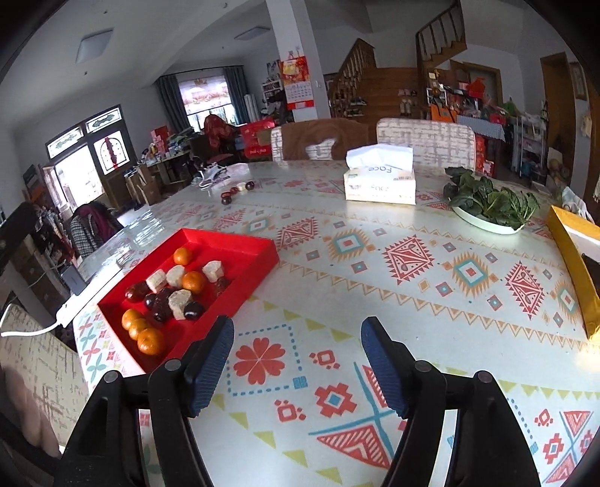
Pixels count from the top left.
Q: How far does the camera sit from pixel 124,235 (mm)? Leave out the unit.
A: 604
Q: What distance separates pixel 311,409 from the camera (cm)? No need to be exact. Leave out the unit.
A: 16
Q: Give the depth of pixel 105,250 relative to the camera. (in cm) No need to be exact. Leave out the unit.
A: 55
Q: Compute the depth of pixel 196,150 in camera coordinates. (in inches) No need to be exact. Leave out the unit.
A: 122
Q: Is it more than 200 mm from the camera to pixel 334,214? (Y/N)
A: Y
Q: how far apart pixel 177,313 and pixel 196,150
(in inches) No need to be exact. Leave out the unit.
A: 143
